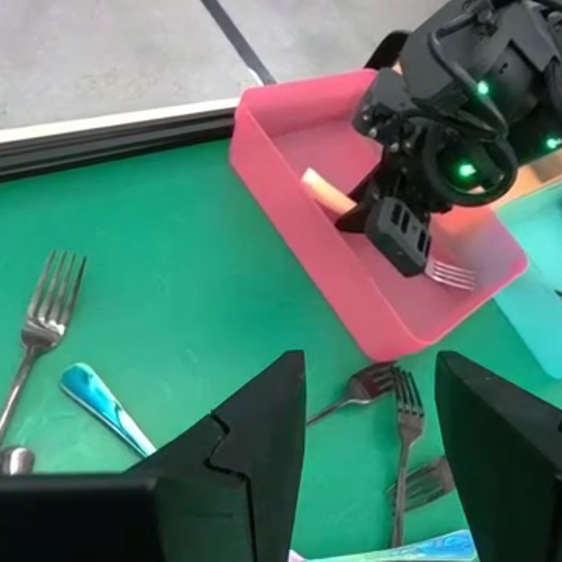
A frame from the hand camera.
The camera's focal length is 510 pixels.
What lateral correction lines the TCP up with the pink rectangular bin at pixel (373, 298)? Use mm. No need to be exact. Number only. Use signs: + is right.
Answer: 26
Please report the left/right offset of the thin dark fork at pixel (58, 288) from the gripper. Use mm. No need to be exact. Number only. Use signs: + is right.
Answer: -187
Distance from the jaw tips to the pink rectangular bin along the approach axis? Use mm. No need to be exact. Number only.
Answer: 260
If I'm looking through this camera, how far away is the thin dark fork at pixel (58, 288)? Use mm. No need to be exact. Number only.
Answer: 332
